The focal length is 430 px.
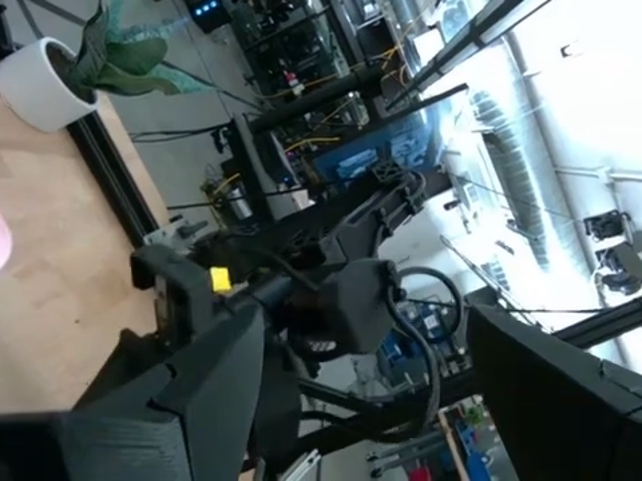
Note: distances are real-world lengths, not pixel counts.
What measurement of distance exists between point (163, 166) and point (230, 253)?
101.22 inches

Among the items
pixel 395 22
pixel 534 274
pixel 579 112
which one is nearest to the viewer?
pixel 579 112

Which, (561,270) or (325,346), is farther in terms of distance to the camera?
(561,270)

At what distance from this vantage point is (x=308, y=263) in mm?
362

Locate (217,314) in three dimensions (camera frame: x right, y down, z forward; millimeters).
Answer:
(-59, 42, 246)

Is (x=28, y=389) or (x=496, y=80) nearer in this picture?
(x=28, y=389)

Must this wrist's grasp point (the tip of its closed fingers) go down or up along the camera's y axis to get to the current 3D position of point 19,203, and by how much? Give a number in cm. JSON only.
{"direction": "up", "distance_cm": 6.1}

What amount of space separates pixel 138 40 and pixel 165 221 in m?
0.343

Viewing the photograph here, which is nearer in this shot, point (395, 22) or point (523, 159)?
point (523, 159)

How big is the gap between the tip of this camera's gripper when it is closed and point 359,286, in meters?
0.185

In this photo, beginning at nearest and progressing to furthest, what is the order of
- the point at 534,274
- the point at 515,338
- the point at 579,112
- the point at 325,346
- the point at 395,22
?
the point at 515,338 → the point at 325,346 → the point at 579,112 → the point at 534,274 → the point at 395,22

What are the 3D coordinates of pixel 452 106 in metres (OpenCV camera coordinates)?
(0.337, -0.344, 1.107)

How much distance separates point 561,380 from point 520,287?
16.086 ft

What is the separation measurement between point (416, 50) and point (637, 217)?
2.722 m

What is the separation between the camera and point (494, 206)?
4652 millimetres

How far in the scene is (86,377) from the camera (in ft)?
1.525

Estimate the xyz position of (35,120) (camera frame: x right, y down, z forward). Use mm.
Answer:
(-362, -151, 551)

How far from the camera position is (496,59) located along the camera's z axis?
12.673ft

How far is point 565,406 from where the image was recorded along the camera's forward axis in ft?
0.227

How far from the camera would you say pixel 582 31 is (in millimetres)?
2993

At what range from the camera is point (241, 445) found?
0.085 meters

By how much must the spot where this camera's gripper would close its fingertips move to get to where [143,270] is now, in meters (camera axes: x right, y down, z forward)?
(-0.115, -0.003, 0.146)

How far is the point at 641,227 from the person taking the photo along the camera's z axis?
10.599 feet

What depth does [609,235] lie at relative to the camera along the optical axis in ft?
11.226

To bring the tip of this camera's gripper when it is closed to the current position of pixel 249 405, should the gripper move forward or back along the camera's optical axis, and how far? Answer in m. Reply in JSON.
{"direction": "back", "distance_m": 0.018}

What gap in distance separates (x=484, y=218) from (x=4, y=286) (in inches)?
188.28

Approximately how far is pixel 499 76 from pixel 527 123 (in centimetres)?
49.9
